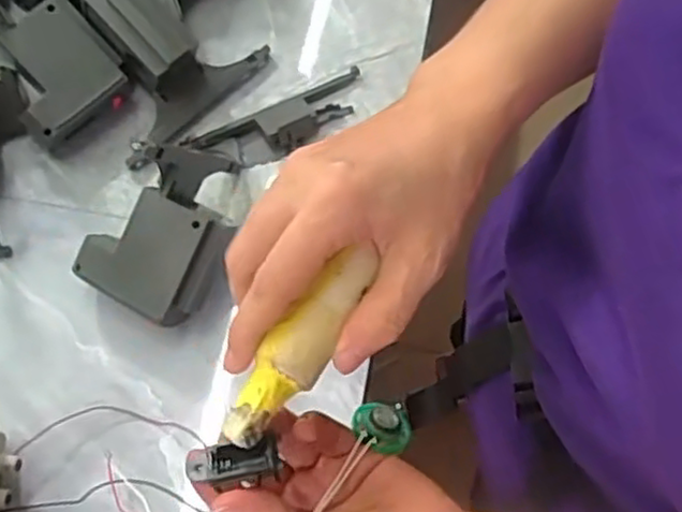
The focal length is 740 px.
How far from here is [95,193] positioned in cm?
53.3

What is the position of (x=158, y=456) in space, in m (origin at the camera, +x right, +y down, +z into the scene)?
(-0.114, 0.125, 0.463)

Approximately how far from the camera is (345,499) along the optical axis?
325mm

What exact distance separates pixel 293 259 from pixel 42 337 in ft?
0.97

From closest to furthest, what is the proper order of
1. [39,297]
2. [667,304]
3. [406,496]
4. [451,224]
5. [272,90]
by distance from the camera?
[667,304], [451,224], [406,496], [39,297], [272,90]

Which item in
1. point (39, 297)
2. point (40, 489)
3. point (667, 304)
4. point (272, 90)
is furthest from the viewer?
point (272, 90)

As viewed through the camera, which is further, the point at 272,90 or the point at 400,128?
the point at 272,90

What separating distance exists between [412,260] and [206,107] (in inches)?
12.77

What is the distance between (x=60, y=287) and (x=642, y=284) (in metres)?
0.39

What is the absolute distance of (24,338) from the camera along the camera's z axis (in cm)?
49.4

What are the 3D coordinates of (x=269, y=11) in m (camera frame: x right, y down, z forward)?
(-0.058, -0.198, 0.597)

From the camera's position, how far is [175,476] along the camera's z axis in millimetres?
456

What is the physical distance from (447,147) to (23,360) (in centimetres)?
34.6

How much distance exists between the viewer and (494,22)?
311mm

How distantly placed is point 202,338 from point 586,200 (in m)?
0.29

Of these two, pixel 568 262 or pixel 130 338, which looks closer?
pixel 568 262

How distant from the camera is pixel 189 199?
1.606 feet

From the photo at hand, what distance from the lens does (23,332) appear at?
495 millimetres

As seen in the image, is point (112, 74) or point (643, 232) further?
point (112, 74)

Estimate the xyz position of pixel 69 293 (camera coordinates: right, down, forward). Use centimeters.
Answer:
(-18.3, 2.5, 50.1)

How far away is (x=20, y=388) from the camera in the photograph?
482 millimetres

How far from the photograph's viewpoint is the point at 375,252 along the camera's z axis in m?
0.28

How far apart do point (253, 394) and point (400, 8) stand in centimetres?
41.2
